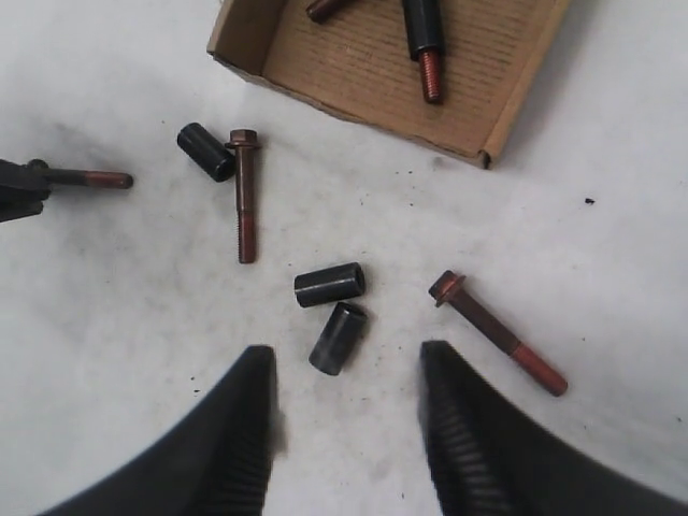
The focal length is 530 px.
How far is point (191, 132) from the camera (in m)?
0.298
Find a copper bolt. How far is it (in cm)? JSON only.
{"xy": [447, 289], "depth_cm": 24.8}
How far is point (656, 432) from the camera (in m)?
0.234
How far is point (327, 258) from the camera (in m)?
0.285
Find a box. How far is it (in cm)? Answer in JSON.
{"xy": [347, 65], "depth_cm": 28.7}
